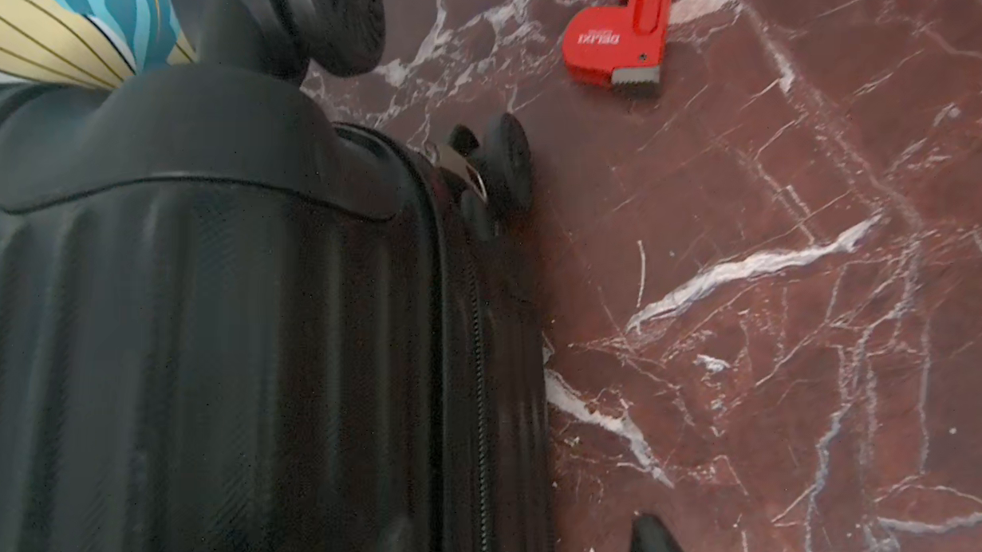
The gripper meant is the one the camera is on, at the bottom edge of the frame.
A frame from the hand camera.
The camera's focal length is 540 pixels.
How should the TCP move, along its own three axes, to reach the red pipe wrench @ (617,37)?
Right 2.2 in / up 1.8 in / forward 10.2 in.
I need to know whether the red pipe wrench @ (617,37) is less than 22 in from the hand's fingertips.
Yes.
